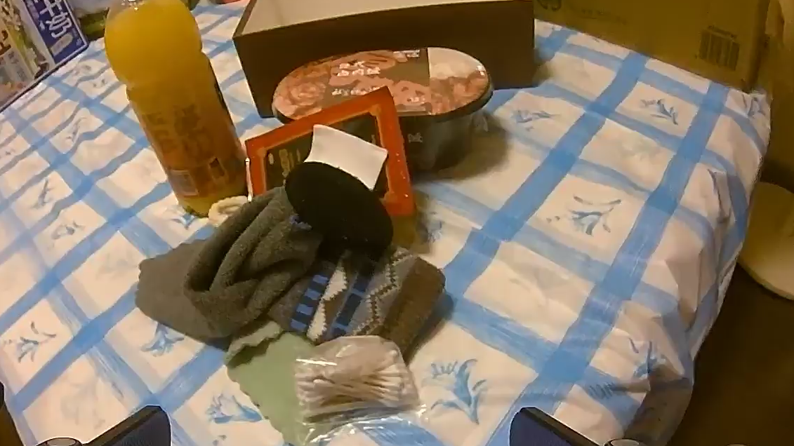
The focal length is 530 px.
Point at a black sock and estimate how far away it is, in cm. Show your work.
Position in the image: (338, 208)
Edges: (298, 165), (383, 254)
Apparent size = √((383 − 298)² + (254 − 165)²) = 123 px
True size ≈ 9.0 cm
Depth = focal length × true size ÷ apparent size = 530 × 9.0 ÷ 123 = 38.8 cm
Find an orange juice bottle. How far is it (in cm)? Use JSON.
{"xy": [170, 82], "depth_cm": 42.9}
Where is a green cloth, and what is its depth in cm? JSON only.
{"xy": [272, 383], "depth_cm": 39.0}
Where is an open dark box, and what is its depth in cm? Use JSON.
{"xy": [384, 19], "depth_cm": 51.8}
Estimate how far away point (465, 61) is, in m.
0.484
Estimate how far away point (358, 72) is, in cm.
49.7
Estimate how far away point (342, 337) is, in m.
0.371
